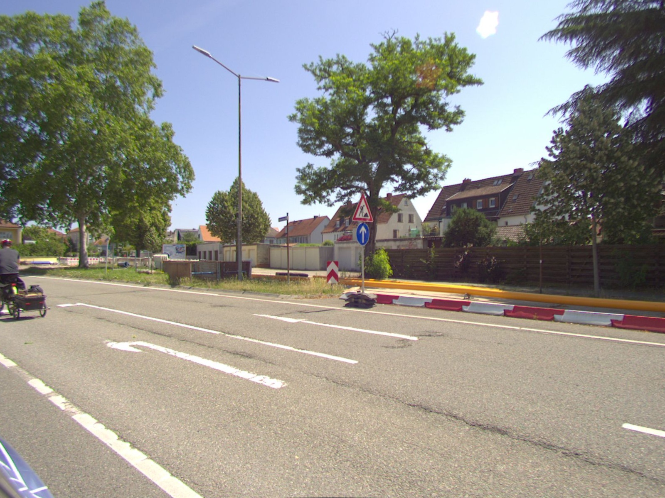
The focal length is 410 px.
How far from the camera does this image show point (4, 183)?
107ft

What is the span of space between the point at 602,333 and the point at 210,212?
113 feet

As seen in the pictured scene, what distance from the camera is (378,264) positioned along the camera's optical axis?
905 inches

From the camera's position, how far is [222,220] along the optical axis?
36.0 meters

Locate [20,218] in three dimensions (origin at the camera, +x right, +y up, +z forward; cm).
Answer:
(-2795, 262, 3723)

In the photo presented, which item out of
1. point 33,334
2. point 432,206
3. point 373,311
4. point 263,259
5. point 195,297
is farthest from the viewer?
point 432,206

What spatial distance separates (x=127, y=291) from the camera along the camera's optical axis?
17.5 meters

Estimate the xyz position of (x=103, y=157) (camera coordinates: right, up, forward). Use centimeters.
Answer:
(-1677, 653, 3045)

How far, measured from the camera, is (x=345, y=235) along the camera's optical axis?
243ft

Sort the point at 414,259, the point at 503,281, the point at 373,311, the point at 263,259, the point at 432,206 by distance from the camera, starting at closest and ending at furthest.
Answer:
1. the point at 373,311
2. the point at 503,281
3. the point at 414,259
4. the point at 263,259
5. the point at 432,206

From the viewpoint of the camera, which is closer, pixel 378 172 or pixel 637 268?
pixel 637 268

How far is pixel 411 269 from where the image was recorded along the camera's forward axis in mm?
24728

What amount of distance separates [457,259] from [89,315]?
57.5ft

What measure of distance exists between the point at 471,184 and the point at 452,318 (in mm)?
51424

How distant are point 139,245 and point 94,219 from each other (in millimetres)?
32293

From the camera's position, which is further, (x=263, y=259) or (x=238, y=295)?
(x=263, y=259)

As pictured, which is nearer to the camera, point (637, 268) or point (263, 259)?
point (637, 268)

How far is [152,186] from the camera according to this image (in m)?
37.9

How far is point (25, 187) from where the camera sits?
99.7ft

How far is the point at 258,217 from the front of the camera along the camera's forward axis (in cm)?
3651

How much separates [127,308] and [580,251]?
56.6 feet

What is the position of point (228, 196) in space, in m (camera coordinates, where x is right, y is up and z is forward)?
(-9.46, 4.66, 37.64)

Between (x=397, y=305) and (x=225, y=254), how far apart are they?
52888 mm
